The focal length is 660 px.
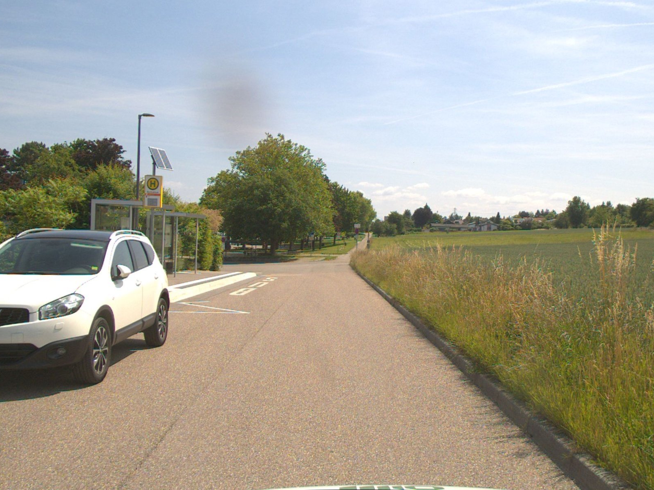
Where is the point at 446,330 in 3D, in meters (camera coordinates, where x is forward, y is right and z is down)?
(10.12, 1.84, 1.26)

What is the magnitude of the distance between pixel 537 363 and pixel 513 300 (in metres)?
2.08

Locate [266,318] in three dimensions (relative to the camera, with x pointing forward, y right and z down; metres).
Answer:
(14.15, -1.29, 1.49)

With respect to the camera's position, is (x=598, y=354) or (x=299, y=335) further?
(x=299, y=335)

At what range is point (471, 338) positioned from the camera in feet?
27.5

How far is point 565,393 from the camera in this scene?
204 inches

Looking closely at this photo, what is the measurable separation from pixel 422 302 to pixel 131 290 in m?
6.10

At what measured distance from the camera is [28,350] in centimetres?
655

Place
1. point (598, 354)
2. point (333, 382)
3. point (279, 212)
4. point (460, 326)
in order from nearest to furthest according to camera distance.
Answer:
point (598, 354) < point (333, 382) < point (460, 326) < point (279, 212)

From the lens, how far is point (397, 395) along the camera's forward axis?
22.3 ft

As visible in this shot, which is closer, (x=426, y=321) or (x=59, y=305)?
(x=59, y=305)

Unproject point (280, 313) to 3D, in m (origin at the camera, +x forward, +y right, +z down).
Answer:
(15.19, -1.07, 1.50)

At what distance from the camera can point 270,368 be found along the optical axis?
826 cm

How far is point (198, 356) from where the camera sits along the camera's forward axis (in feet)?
30.0

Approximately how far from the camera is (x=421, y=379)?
296 inches

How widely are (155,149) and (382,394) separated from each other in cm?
1367

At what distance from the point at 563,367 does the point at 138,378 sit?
4.69 meters

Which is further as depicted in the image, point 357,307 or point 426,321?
point 357,307

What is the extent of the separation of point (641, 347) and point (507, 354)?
5.83 ft

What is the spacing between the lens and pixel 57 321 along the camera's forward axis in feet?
21.8

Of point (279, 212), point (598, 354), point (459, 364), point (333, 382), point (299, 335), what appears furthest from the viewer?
point (279, 212)

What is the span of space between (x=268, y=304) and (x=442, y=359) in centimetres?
930

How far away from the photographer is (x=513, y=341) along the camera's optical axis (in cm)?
605
